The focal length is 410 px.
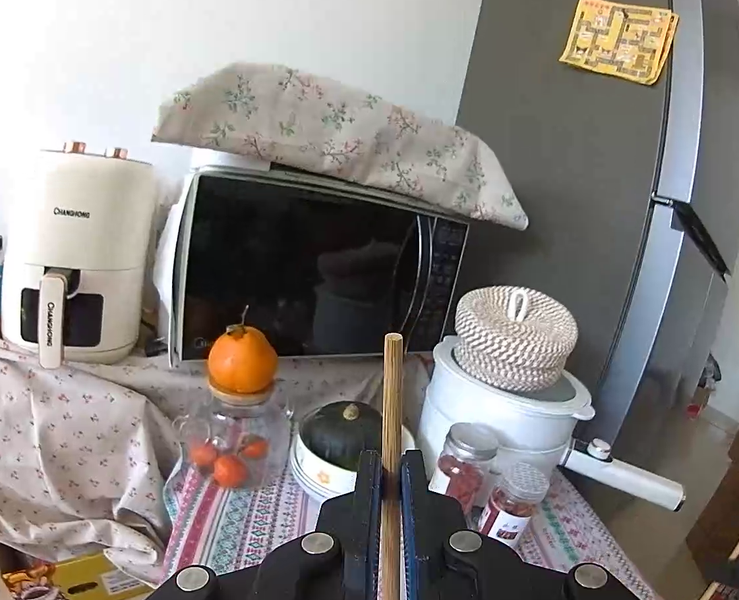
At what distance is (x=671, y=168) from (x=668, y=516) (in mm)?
1212

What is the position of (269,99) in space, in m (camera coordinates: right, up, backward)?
(-0.123, 0.248, -0.441)

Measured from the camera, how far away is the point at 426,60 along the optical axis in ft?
3.01

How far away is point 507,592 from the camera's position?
0.05 m

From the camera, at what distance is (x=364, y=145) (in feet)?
1.73

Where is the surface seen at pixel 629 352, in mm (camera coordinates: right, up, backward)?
(451, -78, -597)

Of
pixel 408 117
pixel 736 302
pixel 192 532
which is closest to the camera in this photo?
pixel 192 532

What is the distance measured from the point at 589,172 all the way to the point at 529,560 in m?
0.68

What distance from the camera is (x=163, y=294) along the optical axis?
20.55 inches

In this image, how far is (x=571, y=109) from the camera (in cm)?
70.3

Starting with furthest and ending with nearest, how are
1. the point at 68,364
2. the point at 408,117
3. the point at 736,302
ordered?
the point at 736,302
the point at 408,117
the point at 68,364

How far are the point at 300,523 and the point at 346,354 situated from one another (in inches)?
11.54

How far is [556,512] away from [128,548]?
67.6 cm

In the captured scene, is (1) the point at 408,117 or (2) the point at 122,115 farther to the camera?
(2) the point at 122,115

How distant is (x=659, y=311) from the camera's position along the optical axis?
0.56 meters

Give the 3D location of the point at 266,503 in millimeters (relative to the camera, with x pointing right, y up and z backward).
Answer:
(-130, -244, -438)

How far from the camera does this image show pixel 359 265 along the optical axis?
615mm

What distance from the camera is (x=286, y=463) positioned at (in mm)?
517

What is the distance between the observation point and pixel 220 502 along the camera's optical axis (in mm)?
417

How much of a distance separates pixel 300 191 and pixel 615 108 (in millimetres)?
617

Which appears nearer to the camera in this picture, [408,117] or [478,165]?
[408,117]

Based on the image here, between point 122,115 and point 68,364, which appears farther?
point 122,115

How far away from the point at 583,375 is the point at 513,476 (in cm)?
36.9
